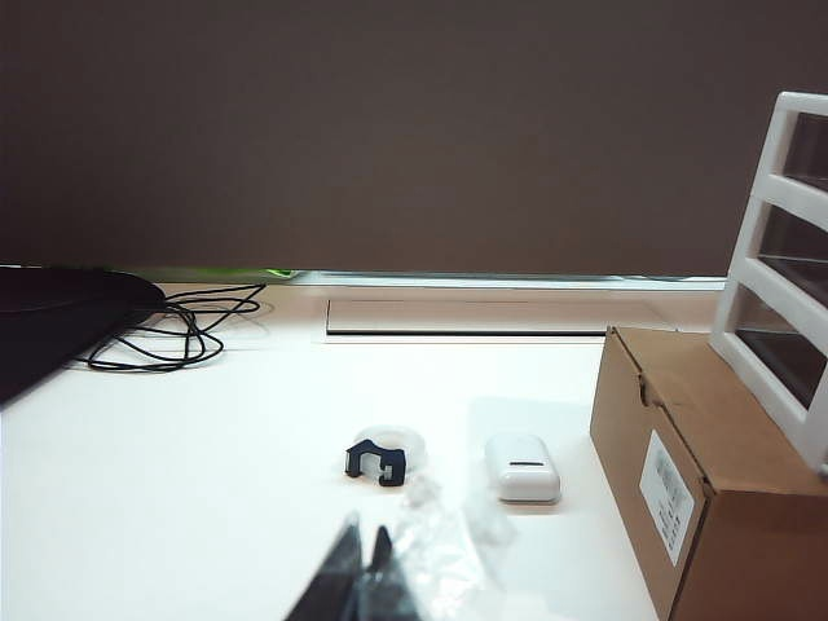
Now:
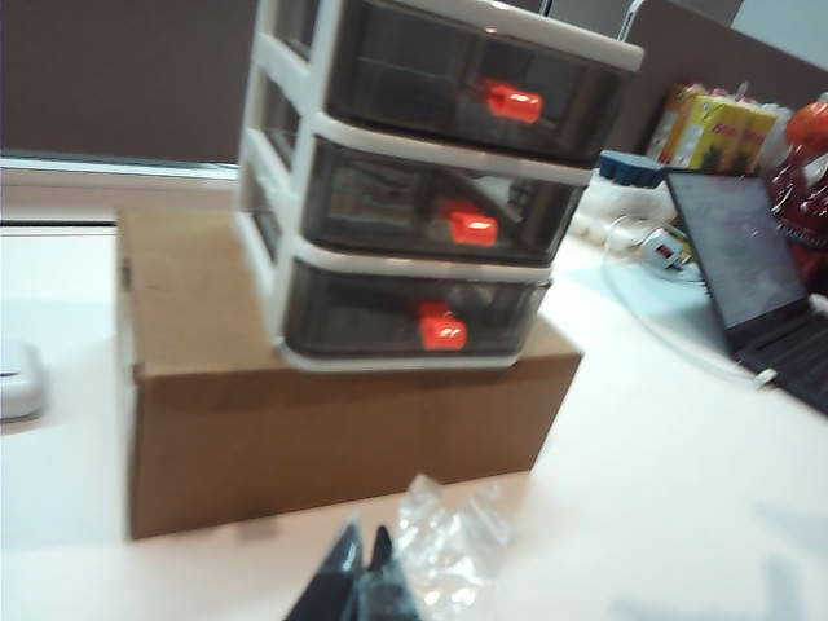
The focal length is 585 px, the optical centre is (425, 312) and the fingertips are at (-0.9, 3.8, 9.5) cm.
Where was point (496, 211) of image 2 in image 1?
out of view
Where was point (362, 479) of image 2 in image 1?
out of view
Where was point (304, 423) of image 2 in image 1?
out of view
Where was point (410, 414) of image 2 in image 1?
out of view
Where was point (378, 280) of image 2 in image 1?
out of view
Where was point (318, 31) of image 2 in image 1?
out of view
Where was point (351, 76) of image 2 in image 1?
out of view
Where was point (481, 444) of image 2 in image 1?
out of view
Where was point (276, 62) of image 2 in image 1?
[798, 198]
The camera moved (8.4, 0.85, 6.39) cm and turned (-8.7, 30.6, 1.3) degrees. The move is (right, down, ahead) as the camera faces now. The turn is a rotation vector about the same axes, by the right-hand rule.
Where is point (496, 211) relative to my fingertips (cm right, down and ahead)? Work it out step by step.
Same point in image 1: out of view, so can't triangulate
Depth by eye ≈ 26.9 cm
Right of the camera = (x − centre x) × depth / focal length = (496 − 425) × 26.9 / 585 = 3.3 cm
Down from the camera = (y − centre y) × depth / focal length = (211 − 312) × 26.9 / 585 = -4.6 cm
From the fingertips = (right, down, depth) − fingertips = (3.3, -4.6, 26.9) − (-0.9, 3.8, 9.5) = (4.2, -8.4, 17.4) cm
Between the fingers? no
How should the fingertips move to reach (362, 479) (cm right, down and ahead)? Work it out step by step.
Same point in image 1: out of view, so can't triangulate
Depth by eye ≈ 31.8 cm
Right of the camera = (x − centre x) × depth / focal length = (362 − 425) × 31.8 / 585 = -3.4 cm
Down from the camera = (y − centre y) × depth / focal length = (479 − 312) × 31.8 / 585 = 9.1 cm
From the fingertips = (right, down, depth) − fingertips = (-3.4, 9.1, 31.8) − (-0.9, 3.8, 9.5) = (-2.5, 5.3, 22.3) cm
Between the fingers? no
